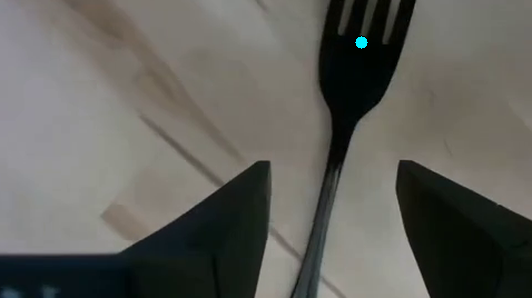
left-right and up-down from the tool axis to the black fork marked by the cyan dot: right 0.5 cm, up 3.9 cm
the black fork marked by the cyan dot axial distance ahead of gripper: 1.2 cm
